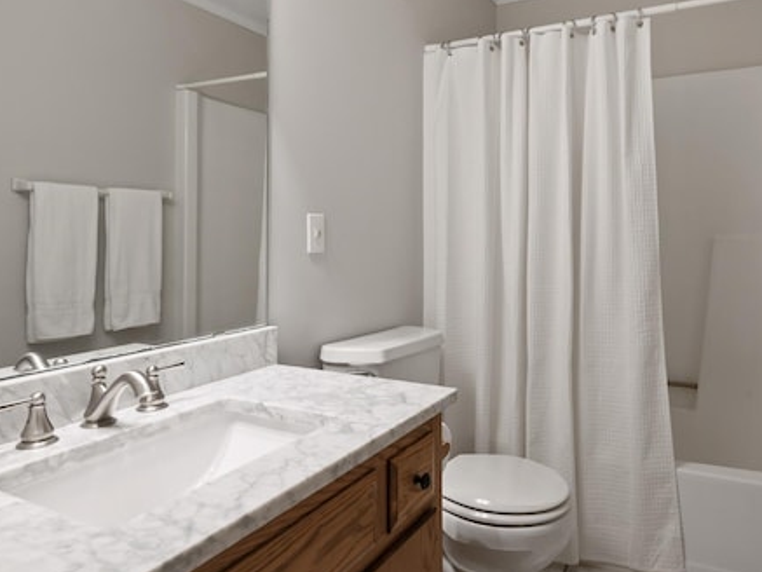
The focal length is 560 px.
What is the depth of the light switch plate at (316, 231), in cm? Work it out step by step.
Edges: (315, 212), (316, 254)
True span ≈ 12.5 cm
Span in the image = √((316 − 315)² + (254 − 212)²) = 42 px
Depth = focal length × true span / span in the image = 560 × 12.5 / 42 = 166.7 cm
